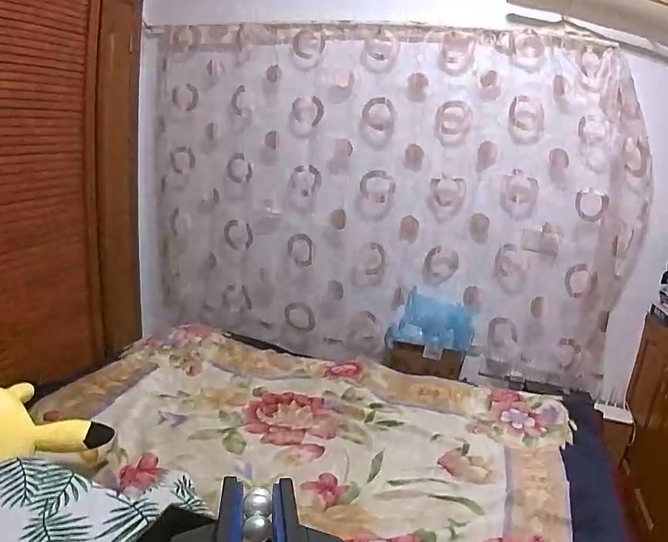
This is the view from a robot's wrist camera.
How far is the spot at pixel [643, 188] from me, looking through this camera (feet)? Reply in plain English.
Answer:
5.8ft.
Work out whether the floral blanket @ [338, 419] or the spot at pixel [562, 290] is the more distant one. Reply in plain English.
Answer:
The spot at pixel [562, 290] is deeper.
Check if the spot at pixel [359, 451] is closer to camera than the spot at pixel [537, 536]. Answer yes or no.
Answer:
No
